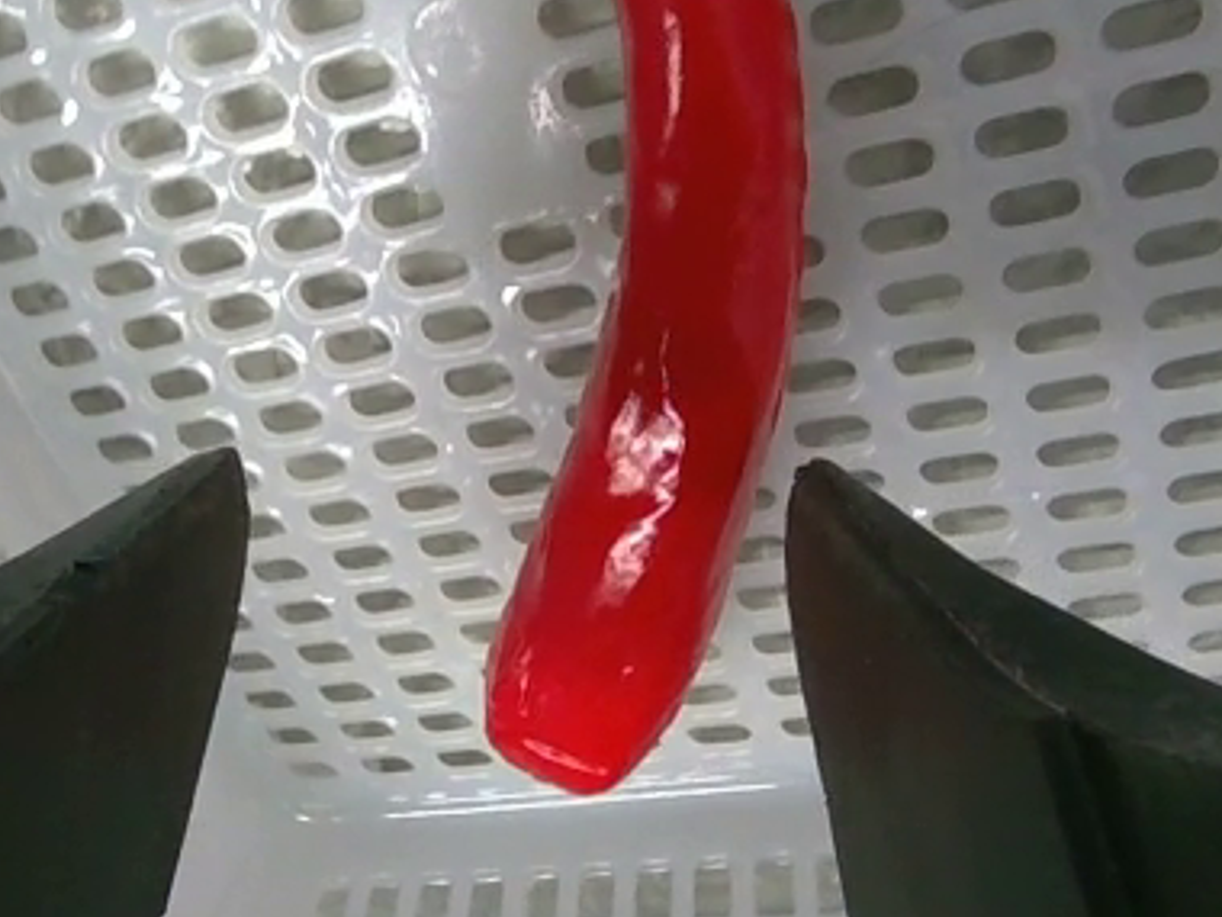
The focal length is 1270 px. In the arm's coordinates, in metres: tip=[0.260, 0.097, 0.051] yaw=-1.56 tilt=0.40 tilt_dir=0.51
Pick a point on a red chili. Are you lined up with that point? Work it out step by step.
Red chili: at (625, 577)
Where the gripper would land: (567, 339)
Offset right in the image ≈ 0.014 m
Offset up in the image ≈ -0.018 m
Image right, in the arm's axes = (cos(yaw), sin(yaw)) = (cos(-1.56), sin(-1.56)) = (0.011, -1.000)
Image up, in the arm's axes = (-sin(yaw), cos(yaw)) = (1.000, 0.011)
Move = offset right * image right + offset up * image up = 0.014 * (0.011, -1.000) + (-0.018) * (1.000, 0.011) = (-0.018, -0.014) m
Target = tip + move = (0.260, 0.097) + (-0.018, -0.014) = (0.242, 0.083) m
Length of the move = sqrt((-0.018)^2 + (-0.014)^2) = 0.023 m
Lined up (within 0.02 m)? 0.023 >= 0.02, so no
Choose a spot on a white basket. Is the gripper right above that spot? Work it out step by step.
White basket: at (59, 46)
Where the gripper would land: (567, 339)
Offset right in the image ≈ -0.070 m
Offset up in the image ≈ 0.039 m
Image right, in the arm's axes = (cos(yaw), sin(yaw)) = (cos(-1.56), sin(-1.56)) = (0.011, -1.000)
Image up, in the arm's axes = (-sin(yaw), cos(yaw)) = (1.000, 0.011)
Move = offset right * image right + offset up * image up = -0.070 * (0.011, -1.000) + 0.039 * (1.000, 0.011) = (0.038, 0.070) m
Target = tip + move = (0.260, 0.097) + (0.038, 0.070) = (0.298, 0.167) m
Length of the move = sqrt(0.038^2 + 0.070^2) = 0.080 m
Lined up (within 0.02 m)? 0.080 >= 0.02, so no
